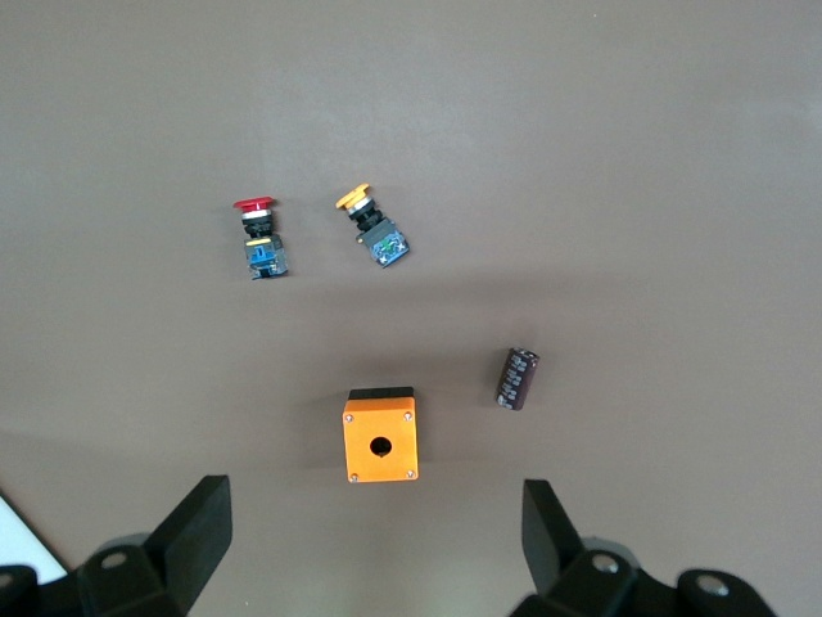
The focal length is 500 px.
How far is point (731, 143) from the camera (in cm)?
50.0
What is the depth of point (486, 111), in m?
0.491
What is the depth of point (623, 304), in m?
0.536
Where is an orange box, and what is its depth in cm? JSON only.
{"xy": [380, 414], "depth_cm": 49.7}
